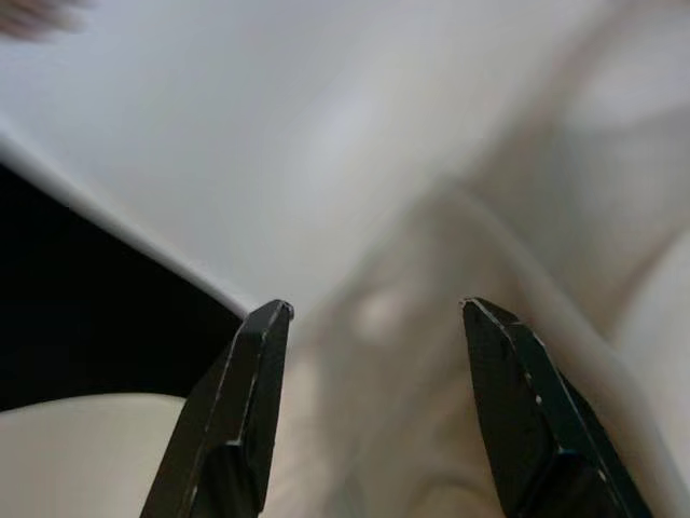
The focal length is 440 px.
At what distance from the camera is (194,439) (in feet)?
0.222

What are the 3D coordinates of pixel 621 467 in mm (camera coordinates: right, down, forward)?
(41, 31, 65)

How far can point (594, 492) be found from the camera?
65mm

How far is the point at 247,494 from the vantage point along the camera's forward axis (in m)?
0.073

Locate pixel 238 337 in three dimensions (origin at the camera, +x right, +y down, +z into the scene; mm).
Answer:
(-22, 16, 87)

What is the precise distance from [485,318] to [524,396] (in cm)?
2.4

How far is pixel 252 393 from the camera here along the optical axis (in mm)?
74

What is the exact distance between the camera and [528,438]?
7.5 cm

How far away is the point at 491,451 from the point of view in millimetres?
93

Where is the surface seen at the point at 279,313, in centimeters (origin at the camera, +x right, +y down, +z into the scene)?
(-1.6, 1.4, 10.5)

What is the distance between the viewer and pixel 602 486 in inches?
2.51

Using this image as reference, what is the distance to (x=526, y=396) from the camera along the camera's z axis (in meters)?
0.076

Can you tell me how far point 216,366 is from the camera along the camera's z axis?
3.17 inches
